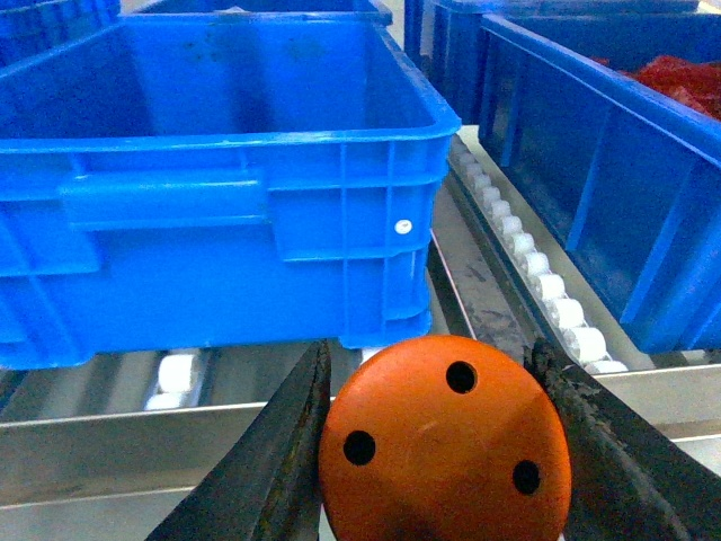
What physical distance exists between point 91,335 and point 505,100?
524mm

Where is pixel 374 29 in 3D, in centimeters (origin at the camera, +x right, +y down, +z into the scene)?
(0.8, -29.7, 53.0)

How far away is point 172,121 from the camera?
611 mm

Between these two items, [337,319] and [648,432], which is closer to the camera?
[648,432]

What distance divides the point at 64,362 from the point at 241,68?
1.433ft

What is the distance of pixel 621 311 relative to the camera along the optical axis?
36.1 centimetres

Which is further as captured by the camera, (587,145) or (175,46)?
(175,46)

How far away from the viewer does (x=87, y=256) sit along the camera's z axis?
10.15 inches

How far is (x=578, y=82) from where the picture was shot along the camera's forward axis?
1.277 ft

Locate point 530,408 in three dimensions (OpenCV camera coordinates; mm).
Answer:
(28, 22, 78)

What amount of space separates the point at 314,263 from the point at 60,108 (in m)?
0.32

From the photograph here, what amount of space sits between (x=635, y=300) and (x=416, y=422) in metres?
0.32

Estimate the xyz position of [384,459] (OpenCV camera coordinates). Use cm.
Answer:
(0.3, 3.0, 7.5)

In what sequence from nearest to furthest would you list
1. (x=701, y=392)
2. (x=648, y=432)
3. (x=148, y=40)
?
1. (x=648, y=432)
2. (x=701, y=392)
3. (x=148, y=40)

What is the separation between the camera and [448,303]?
1.210 feet

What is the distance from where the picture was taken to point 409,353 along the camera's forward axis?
81mm

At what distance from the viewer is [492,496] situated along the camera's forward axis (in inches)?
2.91

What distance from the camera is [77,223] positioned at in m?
0.23

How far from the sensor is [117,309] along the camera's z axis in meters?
0.29

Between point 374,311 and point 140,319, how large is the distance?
0.15m

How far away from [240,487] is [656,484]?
0.187ft

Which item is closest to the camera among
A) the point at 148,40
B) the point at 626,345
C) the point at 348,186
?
the point at 348,186

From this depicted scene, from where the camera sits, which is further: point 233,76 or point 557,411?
point 233,76
